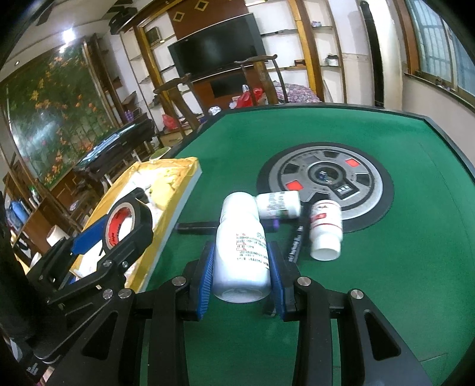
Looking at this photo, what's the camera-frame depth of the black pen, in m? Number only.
0.244
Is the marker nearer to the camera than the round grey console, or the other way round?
marker
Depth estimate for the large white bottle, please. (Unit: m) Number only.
0.101
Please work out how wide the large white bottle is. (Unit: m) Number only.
0.032
